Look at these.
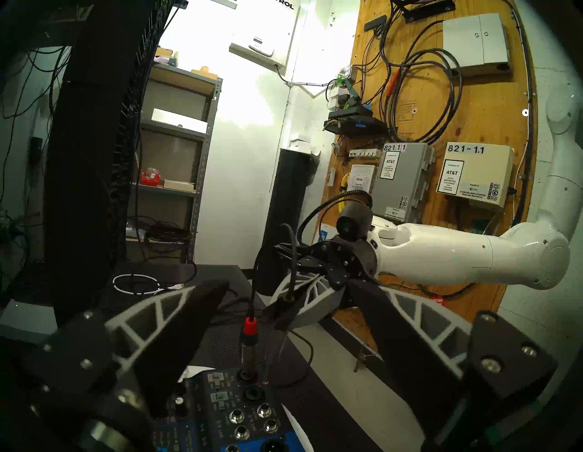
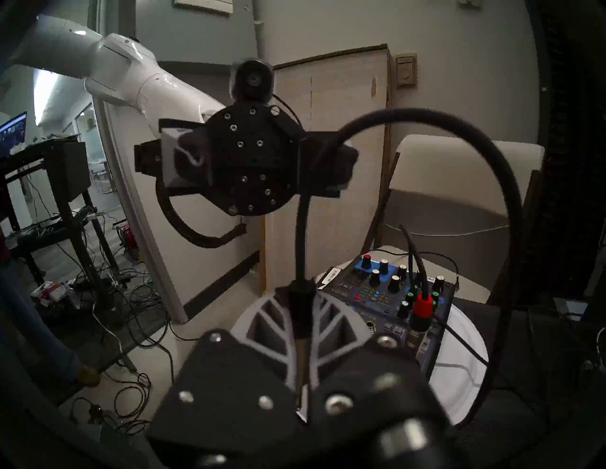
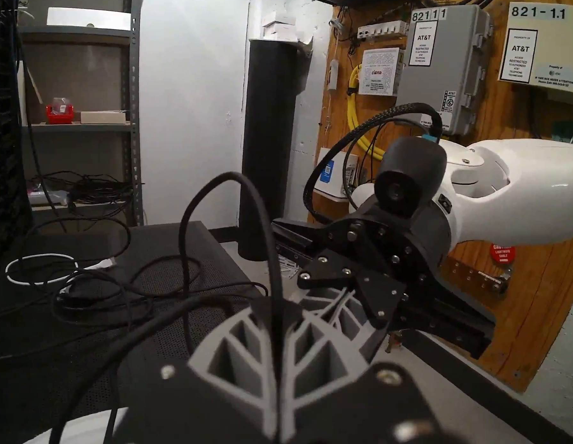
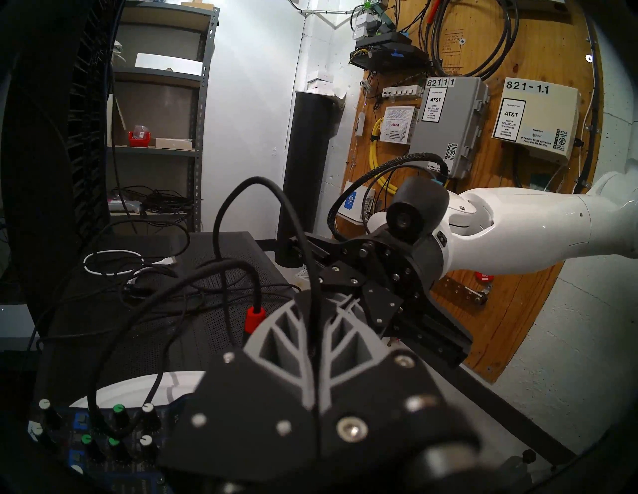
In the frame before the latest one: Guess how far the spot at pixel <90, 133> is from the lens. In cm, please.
Roughly 142.6 centimetres.
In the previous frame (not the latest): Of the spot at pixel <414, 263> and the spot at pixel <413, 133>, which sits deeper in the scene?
The spot at pixel <413, 133>.
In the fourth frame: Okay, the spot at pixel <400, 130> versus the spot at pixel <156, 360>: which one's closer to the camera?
The spot at pixel <156, 360>.
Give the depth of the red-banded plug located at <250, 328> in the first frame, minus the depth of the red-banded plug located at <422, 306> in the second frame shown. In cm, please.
4.9 centimetres.
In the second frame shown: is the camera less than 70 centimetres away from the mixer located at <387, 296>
Yes.
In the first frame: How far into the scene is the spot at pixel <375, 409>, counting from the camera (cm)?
Roughly 92.2 centimetres.
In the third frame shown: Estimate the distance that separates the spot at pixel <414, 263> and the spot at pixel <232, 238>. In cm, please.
Roughly 199.0 centimetres.
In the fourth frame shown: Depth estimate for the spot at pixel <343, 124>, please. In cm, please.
Roughly 157.8 centimetres.
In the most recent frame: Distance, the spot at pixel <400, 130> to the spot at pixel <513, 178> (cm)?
Roughly 55.3 centimetres.
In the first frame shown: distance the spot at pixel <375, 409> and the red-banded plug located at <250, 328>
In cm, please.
Roughly 116.2 centimetres.
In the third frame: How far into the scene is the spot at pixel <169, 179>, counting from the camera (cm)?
Roughly 175.2 centimetres.
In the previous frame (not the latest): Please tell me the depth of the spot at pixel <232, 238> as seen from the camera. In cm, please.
Roughly 210.7 centimetres.
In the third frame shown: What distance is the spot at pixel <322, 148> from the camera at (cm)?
Roughly 152.7 centimetres.
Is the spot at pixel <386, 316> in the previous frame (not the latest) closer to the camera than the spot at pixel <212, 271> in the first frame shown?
Yes.
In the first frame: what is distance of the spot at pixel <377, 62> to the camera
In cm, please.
Roughly 131.3 centimetres.
